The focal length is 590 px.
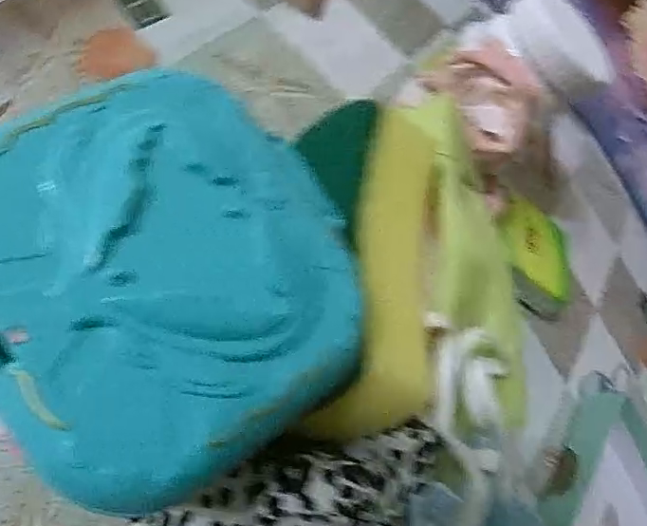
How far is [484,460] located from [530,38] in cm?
16.4

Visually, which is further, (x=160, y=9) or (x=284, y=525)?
(x=160, y=9)

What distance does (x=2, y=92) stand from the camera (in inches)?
6.97

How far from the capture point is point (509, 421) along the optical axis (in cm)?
18.7

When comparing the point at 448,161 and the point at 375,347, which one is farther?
the point at 448,161

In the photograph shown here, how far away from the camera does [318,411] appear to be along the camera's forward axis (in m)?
0.143

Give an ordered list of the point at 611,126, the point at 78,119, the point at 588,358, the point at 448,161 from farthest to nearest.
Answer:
the point at 611,126
the point at 588,358
the point at 448,161
the point at 78,119

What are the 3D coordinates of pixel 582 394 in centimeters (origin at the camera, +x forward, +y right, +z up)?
(30.5, 15.1, -6.5)

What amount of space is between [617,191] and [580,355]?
165mm

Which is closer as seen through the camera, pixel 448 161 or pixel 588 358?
pixel 448 161

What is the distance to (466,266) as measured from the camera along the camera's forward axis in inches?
7.19

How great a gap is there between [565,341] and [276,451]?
223 mm

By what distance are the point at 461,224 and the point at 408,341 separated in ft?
0.186

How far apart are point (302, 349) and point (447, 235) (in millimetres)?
87

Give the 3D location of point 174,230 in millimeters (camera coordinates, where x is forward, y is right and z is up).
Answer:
(104, -27, 6)

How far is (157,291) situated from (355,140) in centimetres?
8.5

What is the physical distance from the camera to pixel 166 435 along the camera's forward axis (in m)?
0.093

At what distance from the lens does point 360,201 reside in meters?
0.159

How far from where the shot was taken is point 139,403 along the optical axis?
0.092m

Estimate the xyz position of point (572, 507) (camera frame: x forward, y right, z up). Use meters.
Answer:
(0.236, 0.121, -0.102)

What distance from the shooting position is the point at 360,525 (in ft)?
0.461

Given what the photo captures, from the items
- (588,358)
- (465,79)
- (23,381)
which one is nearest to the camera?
(23,381)

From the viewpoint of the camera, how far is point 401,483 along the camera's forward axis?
0.151 metres
